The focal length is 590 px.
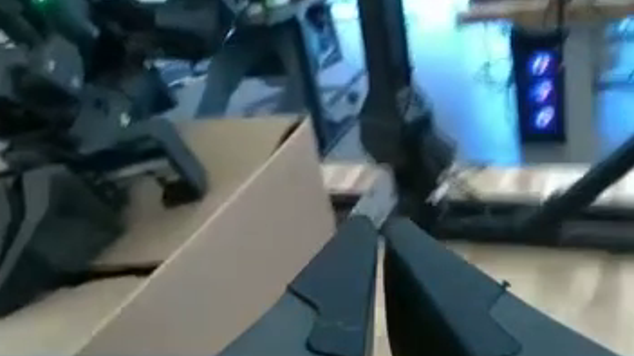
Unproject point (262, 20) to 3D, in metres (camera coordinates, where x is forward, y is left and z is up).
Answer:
(2.447, 0.228, 0.666)

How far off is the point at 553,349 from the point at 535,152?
7.954ft

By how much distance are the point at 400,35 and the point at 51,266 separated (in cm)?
40.6

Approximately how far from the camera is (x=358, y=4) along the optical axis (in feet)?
1.919

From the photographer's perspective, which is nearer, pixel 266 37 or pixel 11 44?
pixel 11 44

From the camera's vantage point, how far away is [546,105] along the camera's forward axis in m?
2.273

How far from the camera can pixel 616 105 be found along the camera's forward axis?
98.30 inches

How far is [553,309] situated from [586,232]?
0.108 m

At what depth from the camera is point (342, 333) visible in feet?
0.212

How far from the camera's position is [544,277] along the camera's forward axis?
23.30 inches

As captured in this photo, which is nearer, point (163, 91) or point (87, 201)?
point (87, 201)

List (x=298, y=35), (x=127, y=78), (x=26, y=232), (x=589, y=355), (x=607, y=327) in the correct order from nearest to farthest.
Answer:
(x=589, y=355)
(x=26, y=232)
(x=127, y=78)
(x=607, y=327)
(x=298, y=35)

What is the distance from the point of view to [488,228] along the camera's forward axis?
25.70 inches

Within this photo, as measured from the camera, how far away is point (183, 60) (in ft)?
1.405

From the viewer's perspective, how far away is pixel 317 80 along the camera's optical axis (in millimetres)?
2804

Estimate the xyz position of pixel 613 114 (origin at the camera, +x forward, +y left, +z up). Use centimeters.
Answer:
(244.0, -125.8, 26.9)

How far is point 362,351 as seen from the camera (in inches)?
2.44

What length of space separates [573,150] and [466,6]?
73.0 cm

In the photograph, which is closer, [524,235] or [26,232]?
[26,232]

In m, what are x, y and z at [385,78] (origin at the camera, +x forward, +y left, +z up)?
(0.611, -0.072, 0.105)

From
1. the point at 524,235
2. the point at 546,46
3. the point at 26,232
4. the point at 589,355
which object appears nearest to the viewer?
the point at 589,355

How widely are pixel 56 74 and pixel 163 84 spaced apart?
97 mm

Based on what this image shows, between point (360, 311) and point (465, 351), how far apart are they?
13 mm
